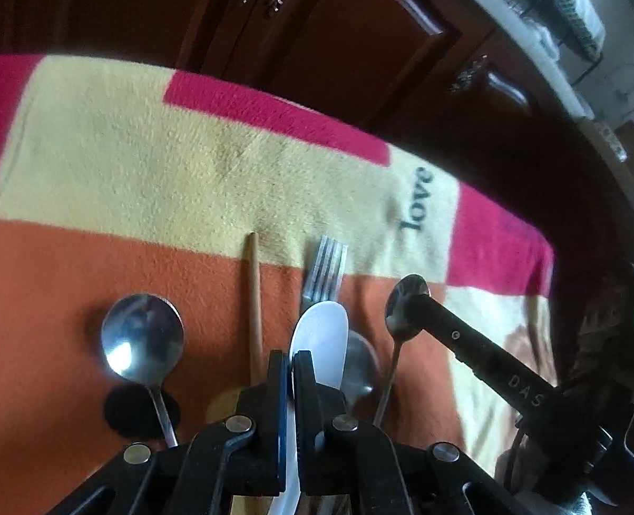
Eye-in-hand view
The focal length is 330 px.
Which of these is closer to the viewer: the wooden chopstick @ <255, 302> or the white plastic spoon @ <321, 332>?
white plastic spoon
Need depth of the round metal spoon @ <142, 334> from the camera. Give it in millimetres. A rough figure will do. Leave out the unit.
127
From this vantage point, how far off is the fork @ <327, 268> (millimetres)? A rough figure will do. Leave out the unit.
211
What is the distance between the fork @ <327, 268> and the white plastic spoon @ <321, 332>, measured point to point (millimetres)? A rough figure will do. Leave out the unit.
79
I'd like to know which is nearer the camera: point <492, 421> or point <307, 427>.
point <307, 427>
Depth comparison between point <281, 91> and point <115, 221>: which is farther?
point <281, 91>
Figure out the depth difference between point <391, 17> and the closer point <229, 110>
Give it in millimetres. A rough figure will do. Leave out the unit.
272
